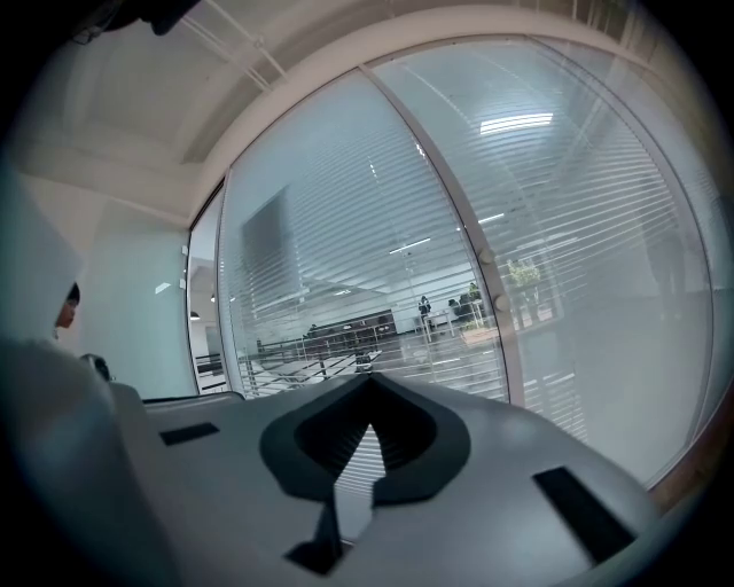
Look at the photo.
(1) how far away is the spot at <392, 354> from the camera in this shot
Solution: 421 millimeters
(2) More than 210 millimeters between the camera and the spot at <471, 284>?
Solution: yep
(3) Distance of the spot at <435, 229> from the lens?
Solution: 394 millimeters
